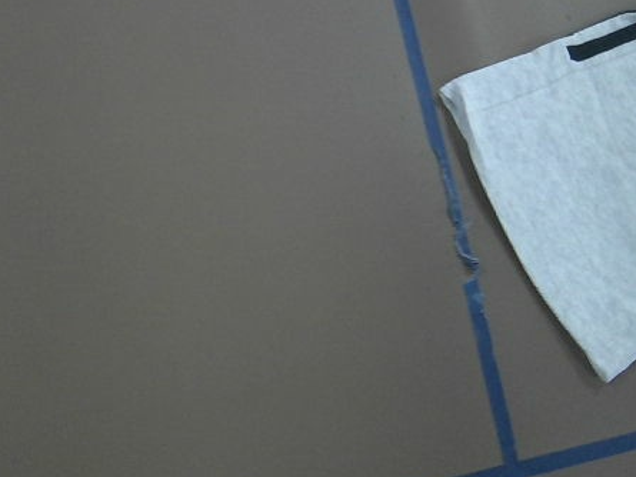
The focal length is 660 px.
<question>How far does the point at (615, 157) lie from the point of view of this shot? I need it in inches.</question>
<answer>Looks like 17.0 in.</answer>
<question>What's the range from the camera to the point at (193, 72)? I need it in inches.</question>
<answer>Close to 15.2 in.</answer>
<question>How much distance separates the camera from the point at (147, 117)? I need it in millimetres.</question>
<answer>Around 373 mm.</answer>
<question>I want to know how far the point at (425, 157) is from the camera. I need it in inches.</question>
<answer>15.9 in from the camera.</answer>
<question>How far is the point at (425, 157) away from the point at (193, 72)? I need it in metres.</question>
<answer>Around 0.147 m.</answer>
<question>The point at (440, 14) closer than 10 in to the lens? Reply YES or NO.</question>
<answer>NO</answer>
